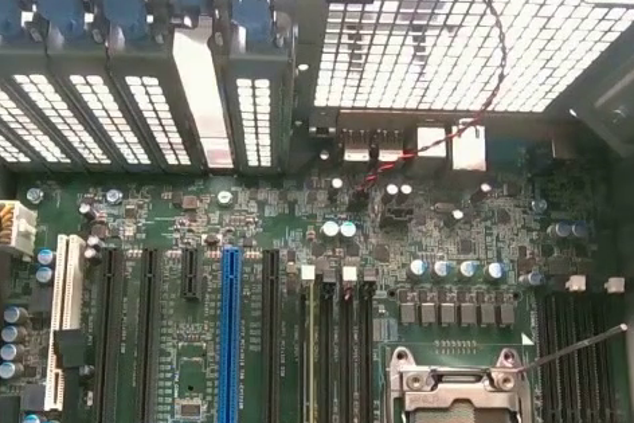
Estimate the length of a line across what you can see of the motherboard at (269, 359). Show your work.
Physical span ≈ 27.5 cm
Endpoints: (4, 379), (548, 340)
Span in pixels = sqrt((548 - 4)^2 + (379 - 340)^2) = 545 px
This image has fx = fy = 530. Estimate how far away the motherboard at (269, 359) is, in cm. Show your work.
Depth = focal length * physical span / span in pixels = 530 * 27.5 / 545 = 26.7 cm
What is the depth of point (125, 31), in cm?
17.3
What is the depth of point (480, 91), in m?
0.24
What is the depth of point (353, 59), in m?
0.21
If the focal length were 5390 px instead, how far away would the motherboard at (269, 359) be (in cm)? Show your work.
Depth = focal length * physical span / span in pixels = 5390 * 27.5 / 545 = 272.0 cm
